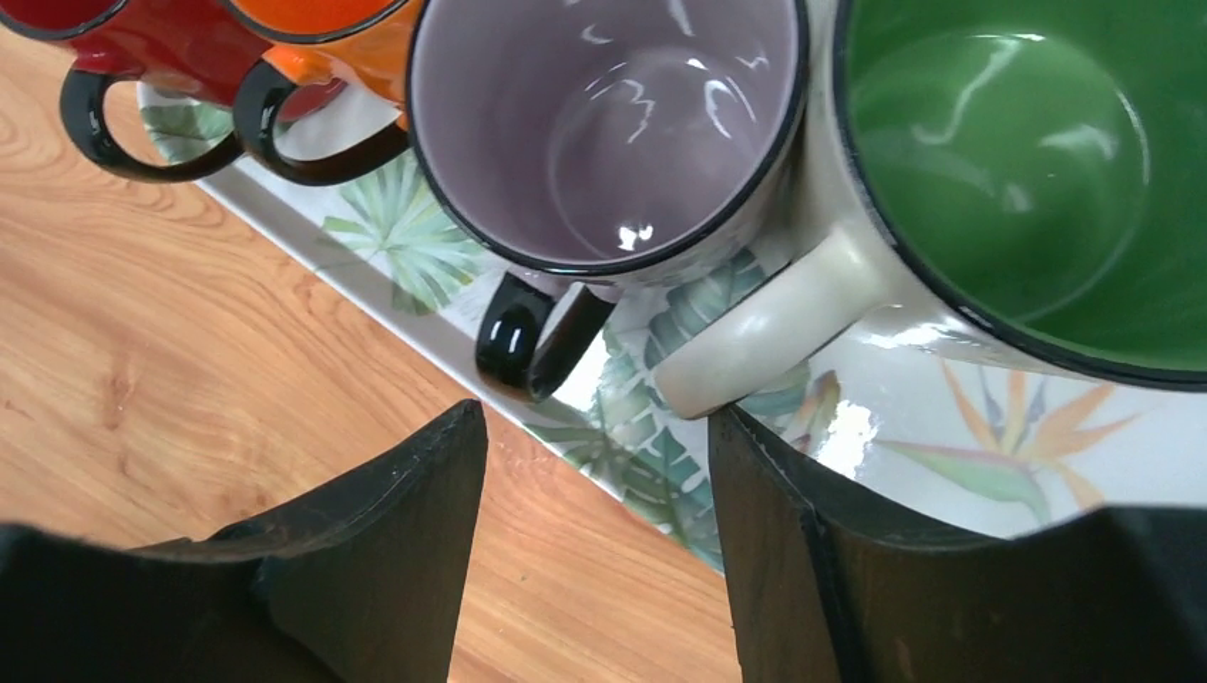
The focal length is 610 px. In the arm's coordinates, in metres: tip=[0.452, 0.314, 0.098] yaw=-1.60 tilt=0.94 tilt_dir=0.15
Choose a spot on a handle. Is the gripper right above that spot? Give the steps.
Handle: at (525, 369)
Going straight down, the gripper lands at: (628, 396)
Offset right in the image ≈ -0.011 m
Offset up in the image ≈ 0.011 m
Image right, in the arm's axes = (cos(yaw), sin(yaw)) = (cos(-1.60), sin(-1.60)) = (-0.029, -1.000)
Image up, in the arm's axes = (-sin(yaw), cos(yaw)) = (1.000, -0.029)
Move = offset right * image right + offset up * image up = -0.011 * (-0.029, -1.000) + 0.011 * (1.000, -0.029) = (0.011, 0.011) m
Target = tip + move = (0.452, 0.314) + (0.011, 0.011) = (0.463, 0.325) m
Distance to move = sqrt(0.011^2 + 0.011^2) = 0.016 m
Lined up (within 0.02 m)? 0.016 < 0.02, so yes
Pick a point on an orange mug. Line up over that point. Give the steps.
Orange mug: at (340, 39)
Going straight down, the gripper lands at: (628, 396)
Offset right in the image ≈ -0.053 m
Offset up in the image ≈ 0.091 m
Image right, in the arm's axes = (cos(yaw), sin(yaw)) = (cos(-1.60), sin(-1.60)) = (-0.029, -1.000)
Image up, in the arm's axes = (-sin(yaw), cos(yaw)) = (1.000, -0.029)
Move = offset right * image right + offset up * image up = -0.053 * (-0.029, -1.000) + 0.091 * (1.000, -0.029) = (0.093, 0.050) m
Target = tip + move = (0.452, 0.314) + (0.093, 0.050) = (0.545, 0.364) m
Distance to move = sqrt(0.093^2 + 0.050^2) = 0.106 m
Lined up to begin with (within 0.02 m)? 0.106 >= 0.02, so no
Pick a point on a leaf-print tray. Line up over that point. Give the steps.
Leaf-print tray: at (999, 447)
Going straight down, the gripper lands at: (628, 396)
Offset right in the image ≈ 0.117 m
Offset up in the image ≈ -0.015 m
Image right, in the arm's axes = (cos(yaw), sin(yaw)) = (cos(-1.60), sin(-1.60)) = (-0.029, -1.000)
Image up, in the arm's axes = (-sin(yaw), cos(yaw)) = (1.000, -0.029)
Move = offset right * image right + offset up * image up = 0.117 * (-0.029, -1.000) + (-0.015) * (1.000, -0.029) = (-0.018, -0.117) m
Target = tip + move = (0.452, 0.314) + (-0.018, -0.117) = (0.434, 0.197) m
Distance to move = sqrt((-0.018)^2 + (-0.117)^2) = 0.118 m
Lined up to begin with (within 0.02 m)? 0.118 >= 0.02, so no
